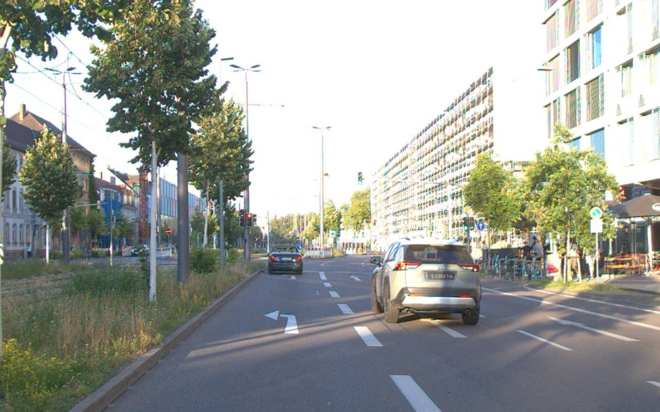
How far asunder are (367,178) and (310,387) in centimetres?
4585

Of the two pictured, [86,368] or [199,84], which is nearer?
[86,368]

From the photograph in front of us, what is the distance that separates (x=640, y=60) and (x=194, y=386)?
39.1 metres

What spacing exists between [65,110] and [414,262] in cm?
4353

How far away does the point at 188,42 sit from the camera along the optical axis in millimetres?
17753

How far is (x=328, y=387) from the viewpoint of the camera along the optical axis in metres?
9.05

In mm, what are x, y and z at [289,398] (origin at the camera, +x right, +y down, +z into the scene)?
(-402, 1842, 8295)

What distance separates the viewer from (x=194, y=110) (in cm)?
1916

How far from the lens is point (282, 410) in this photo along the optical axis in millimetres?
7701

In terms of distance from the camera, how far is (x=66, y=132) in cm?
5419

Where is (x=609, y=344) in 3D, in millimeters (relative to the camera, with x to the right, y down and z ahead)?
(4591, 2167, 13842)

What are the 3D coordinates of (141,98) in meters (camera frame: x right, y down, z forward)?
(-4.02, -2.18, 17.80)

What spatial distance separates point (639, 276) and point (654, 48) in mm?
11747

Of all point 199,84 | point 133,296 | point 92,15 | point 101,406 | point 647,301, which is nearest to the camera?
point 101,406

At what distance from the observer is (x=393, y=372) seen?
33.5 feet

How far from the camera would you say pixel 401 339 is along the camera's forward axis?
13966 mm

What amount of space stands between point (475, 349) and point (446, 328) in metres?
3.15

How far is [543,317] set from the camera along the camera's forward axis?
19.0 metres

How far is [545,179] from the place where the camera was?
3333cm

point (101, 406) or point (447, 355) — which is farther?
point (447, 355)

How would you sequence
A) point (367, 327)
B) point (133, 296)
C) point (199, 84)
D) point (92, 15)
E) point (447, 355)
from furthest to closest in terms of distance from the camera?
point (199, 84)
point (133, 296)
point (367, 327)
point (447, 355)
point (92, 15)

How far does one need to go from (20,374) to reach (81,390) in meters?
0.58

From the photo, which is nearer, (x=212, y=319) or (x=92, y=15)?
(x=92, y=15)
